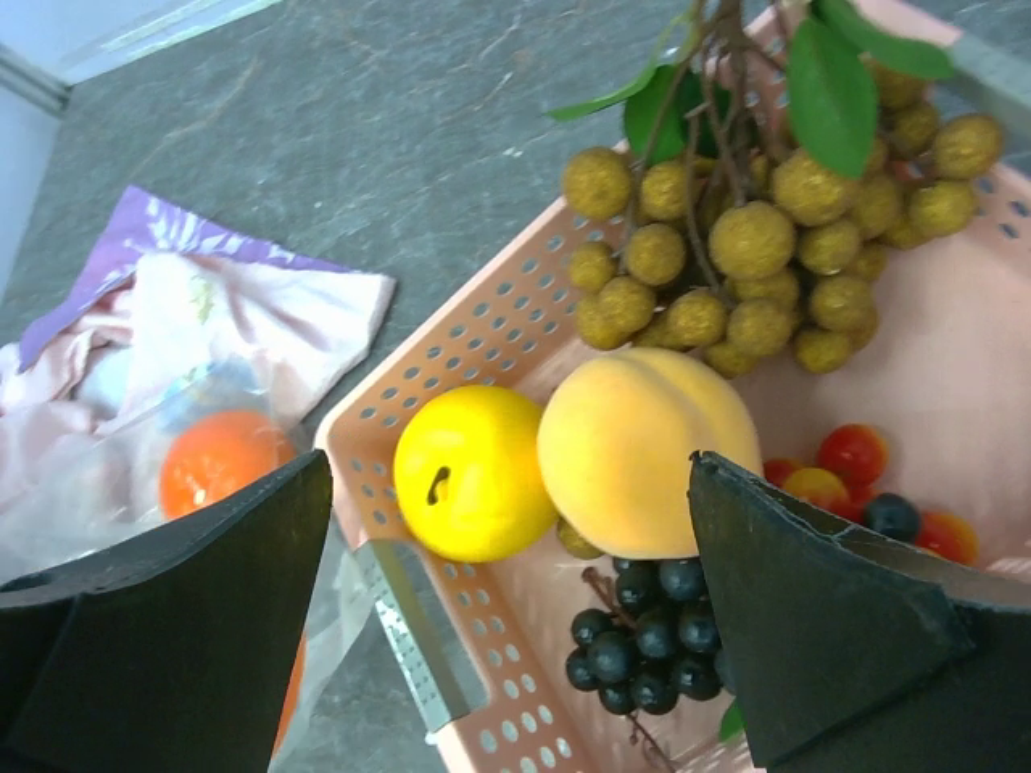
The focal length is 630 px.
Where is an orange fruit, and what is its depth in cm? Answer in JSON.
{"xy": [231, 450], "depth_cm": 36.8}
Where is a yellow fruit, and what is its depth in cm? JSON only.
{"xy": [474, 500], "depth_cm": 25.8}
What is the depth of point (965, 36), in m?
0.208
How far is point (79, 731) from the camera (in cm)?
6.6
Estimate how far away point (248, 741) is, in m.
0.104
